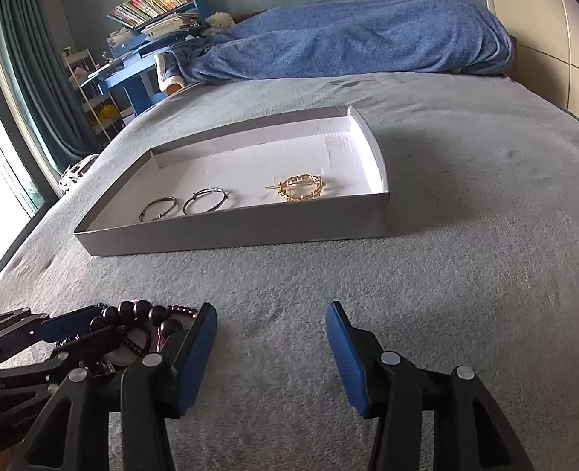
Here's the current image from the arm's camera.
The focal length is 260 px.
the surface at column 274, row 74 minus the surface at column 204, row 454 depth:
0.73 m.
estimated depth of the surface at column 482, row 228:
0.16 m.
the surface at column 71, row 168 or the surface at column 387, row 155 in front:
The surface at column 387, row 155.
the surface at column 115, row 347 range from camera:
0.14 m.
